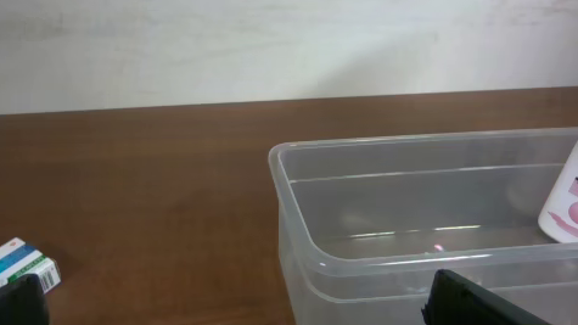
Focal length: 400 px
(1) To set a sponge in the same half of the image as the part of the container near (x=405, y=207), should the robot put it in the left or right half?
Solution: right
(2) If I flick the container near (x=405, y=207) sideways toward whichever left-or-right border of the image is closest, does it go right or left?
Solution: right
